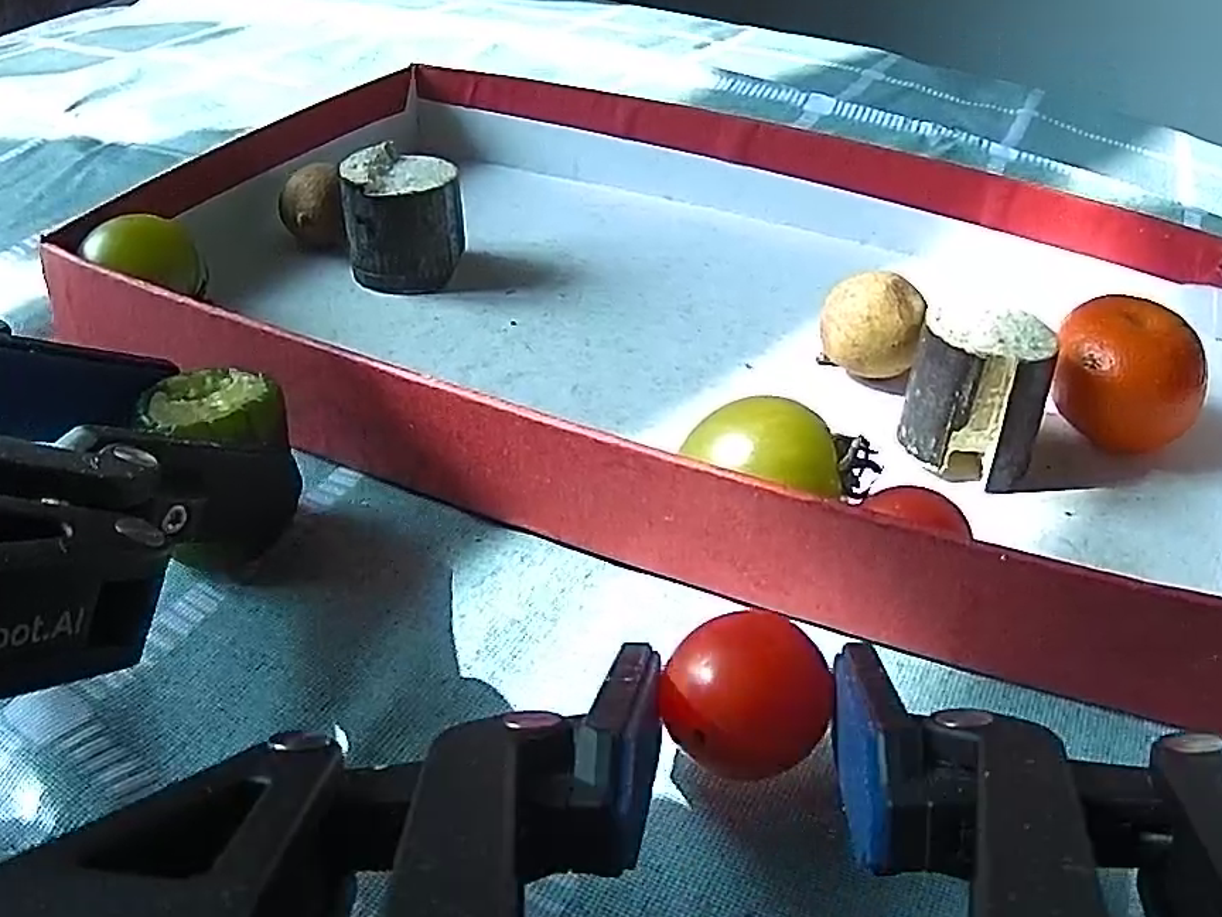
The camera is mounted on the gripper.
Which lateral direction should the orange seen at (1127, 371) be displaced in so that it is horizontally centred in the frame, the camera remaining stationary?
left

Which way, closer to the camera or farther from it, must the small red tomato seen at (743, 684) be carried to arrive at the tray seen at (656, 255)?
farther

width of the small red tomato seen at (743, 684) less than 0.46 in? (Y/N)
N

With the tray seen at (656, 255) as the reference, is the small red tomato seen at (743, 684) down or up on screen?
down

